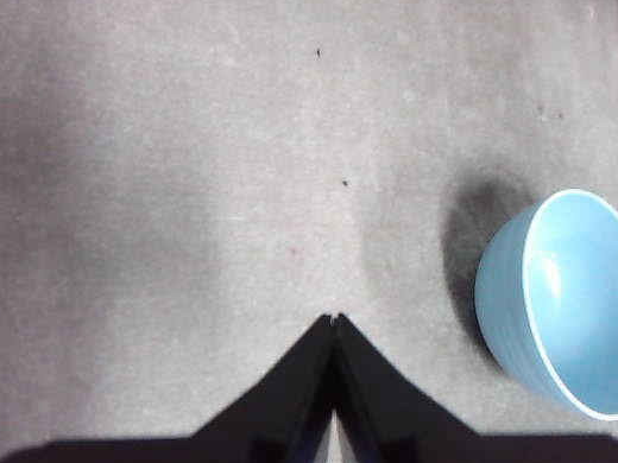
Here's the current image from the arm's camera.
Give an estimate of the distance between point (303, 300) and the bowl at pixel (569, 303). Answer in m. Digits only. 0.190
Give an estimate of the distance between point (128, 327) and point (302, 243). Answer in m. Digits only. 0.086
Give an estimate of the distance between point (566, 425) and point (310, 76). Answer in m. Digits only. 0.262
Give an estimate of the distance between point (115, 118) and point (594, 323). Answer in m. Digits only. 0.293
